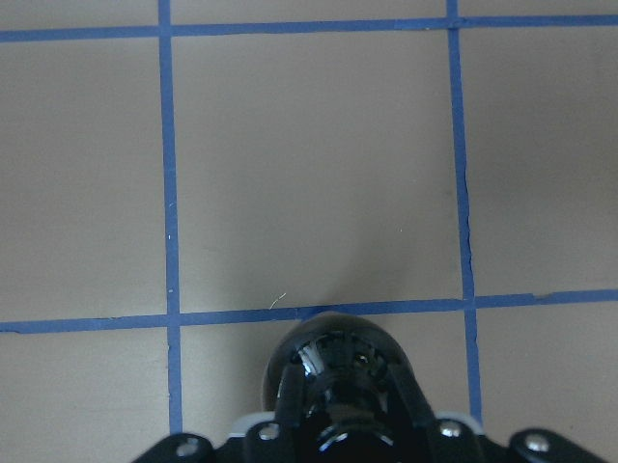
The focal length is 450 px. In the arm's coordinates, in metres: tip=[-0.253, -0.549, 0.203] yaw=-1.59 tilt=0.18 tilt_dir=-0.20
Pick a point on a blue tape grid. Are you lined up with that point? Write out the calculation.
Blue tape grid: at (172, 318)
Going straight down, the gripper lands at: (346, 393)
Offset right in the image ≈ -0.118 m
Offset up in the image ≈ 0.004 m
Image right, in the arm's axes = (cos(yaw), sin(yaw)) = (cos(-1.59), sin(-1.59)) = (-0.019, -1.000)
Image up, in the arm's axes = (-sin(yaw), cos(yaw)) = (1.000, -0.019)
Move = offset right × image right + offset up × image up = -0.118 × (-0.019, -1.000) + 0.004 × (1.000, -0.019) = (0.006, 0.118) m
New position = tip + move = (-0.253, -0.549) + (0.006, 0.118) = (-0.247, -0.431) m
Length of the move = √(0.006² + 0.118²) = 0.118 m
Lined up (within 0.02 m)? 0.118 ≥ 0.02, so no
